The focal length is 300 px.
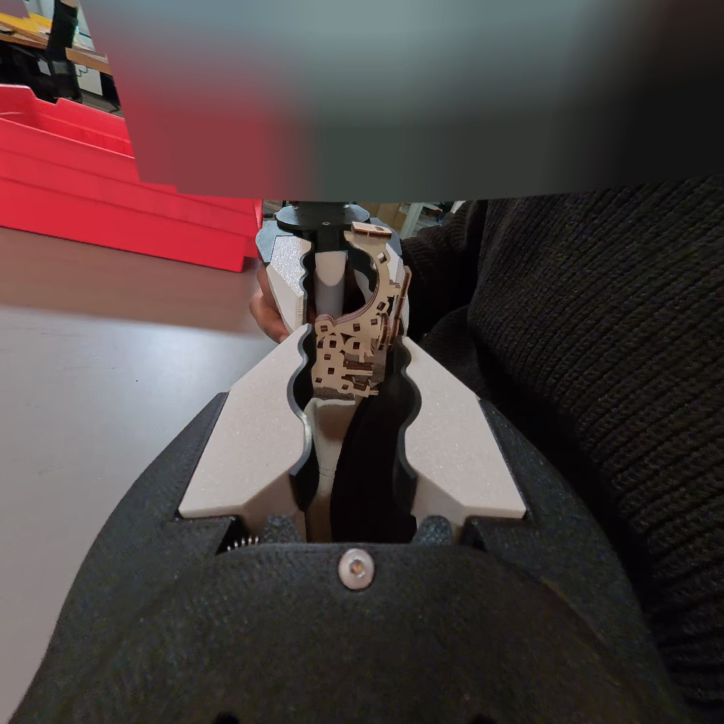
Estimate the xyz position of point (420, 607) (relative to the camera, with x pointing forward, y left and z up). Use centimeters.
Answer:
(4.6, -0.9, -3.7)

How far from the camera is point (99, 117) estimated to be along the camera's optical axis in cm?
40.6

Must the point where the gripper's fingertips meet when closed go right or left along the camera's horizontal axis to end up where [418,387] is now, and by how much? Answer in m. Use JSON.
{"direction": "right", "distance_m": 0.018}

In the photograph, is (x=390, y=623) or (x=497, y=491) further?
(x=497, y=491)

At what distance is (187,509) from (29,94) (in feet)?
1.999

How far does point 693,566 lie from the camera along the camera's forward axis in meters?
0.101

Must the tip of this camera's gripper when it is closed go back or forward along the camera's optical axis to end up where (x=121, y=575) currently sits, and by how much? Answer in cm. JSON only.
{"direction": "back", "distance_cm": 10.0}

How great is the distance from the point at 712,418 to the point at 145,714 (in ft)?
0.530

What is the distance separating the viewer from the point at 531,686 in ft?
0.128

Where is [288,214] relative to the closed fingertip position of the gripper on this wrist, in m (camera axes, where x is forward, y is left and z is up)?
(0.081, 0.057, 0.099)

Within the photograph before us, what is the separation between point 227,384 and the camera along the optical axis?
24.5cm

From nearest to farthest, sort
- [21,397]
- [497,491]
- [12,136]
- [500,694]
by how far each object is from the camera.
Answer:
[500,694]
[497,491]
[21,397]
[12,136]

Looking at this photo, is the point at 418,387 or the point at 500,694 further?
the point at 418,387

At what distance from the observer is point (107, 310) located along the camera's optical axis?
266mm

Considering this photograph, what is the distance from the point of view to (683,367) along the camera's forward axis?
11.2 centimetres

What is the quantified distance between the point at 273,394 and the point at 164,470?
0.109 feet

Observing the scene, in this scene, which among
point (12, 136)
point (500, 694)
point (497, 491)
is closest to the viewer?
point (500, 694)

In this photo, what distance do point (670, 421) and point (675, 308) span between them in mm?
44

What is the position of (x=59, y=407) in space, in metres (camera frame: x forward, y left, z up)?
(0.188, 0.187, -0.028)

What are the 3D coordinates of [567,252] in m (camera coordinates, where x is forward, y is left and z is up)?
(0.165, -0.111, 0.060)

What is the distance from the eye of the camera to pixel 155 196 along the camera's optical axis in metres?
0.316

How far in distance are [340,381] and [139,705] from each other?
0.131 metres

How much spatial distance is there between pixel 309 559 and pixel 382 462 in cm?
17.2

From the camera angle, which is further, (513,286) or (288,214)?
(288,214)

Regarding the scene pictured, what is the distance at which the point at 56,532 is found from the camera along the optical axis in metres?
0.142

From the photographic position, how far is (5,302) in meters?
0.237

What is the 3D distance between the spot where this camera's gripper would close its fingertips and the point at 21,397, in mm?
213
